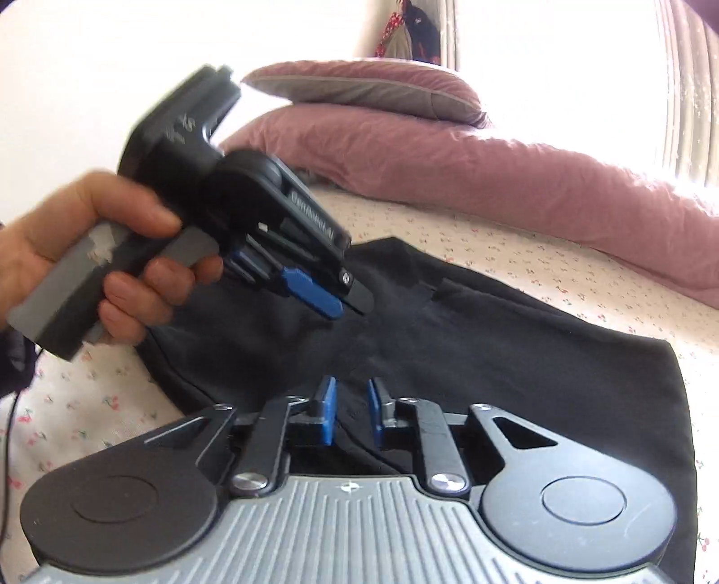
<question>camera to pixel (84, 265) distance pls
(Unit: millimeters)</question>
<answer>~131 millimeters</answer>
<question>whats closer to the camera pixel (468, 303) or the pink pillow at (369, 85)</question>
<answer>pixel (468, 303)</answer>
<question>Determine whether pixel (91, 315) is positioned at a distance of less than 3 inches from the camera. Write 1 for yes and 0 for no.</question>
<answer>0</answer>
